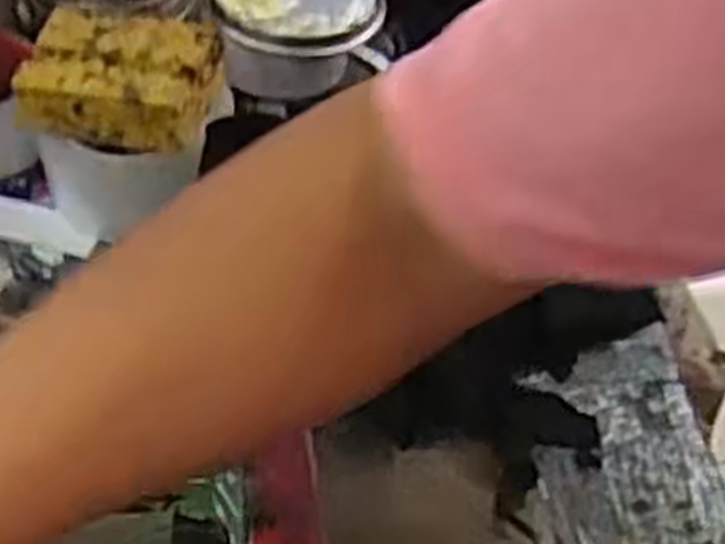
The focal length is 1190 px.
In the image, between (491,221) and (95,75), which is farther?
(95,75)

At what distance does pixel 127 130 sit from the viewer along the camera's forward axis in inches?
23.42

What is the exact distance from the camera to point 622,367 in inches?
23.79

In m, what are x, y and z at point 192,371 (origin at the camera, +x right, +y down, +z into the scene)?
(-0.051, 0.030, 0.352)

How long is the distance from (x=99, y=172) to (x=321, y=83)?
0.178 m

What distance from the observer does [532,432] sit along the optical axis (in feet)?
1.881

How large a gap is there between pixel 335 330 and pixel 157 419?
0.198ft

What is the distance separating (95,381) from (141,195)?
0.899 feet

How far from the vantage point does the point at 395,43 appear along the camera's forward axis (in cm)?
76.5

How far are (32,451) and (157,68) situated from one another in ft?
1.013

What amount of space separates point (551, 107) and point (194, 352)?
0.401 feet

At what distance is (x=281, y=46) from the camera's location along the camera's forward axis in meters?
0.687

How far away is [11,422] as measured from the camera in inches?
13.30

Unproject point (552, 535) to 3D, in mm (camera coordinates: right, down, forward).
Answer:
(82, 116, 538)

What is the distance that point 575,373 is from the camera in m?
0.601

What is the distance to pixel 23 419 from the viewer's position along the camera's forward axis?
339mm

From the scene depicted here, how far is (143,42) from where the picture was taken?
2.001 feet

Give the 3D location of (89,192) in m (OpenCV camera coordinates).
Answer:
(-0.142, -0.042, 0.613)

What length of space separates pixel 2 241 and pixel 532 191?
36.8 cm
